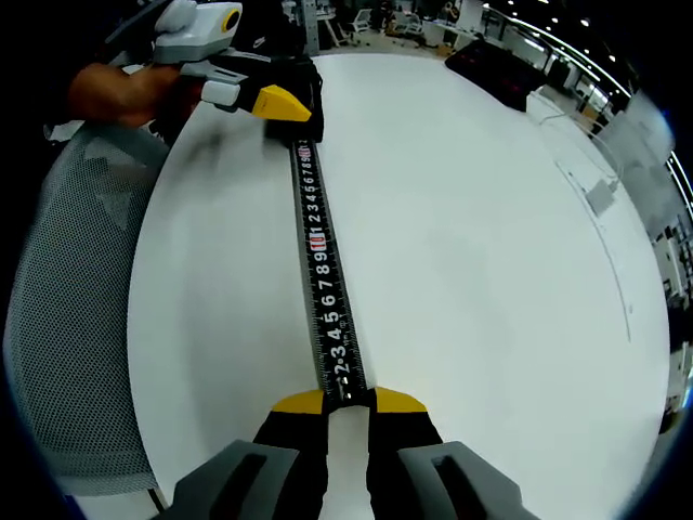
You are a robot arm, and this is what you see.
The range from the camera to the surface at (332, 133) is 20.3 cm.
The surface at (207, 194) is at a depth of 18.7 cm.
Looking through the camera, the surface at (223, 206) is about 17.9 cm away.
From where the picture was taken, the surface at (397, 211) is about 16.6 cm away.
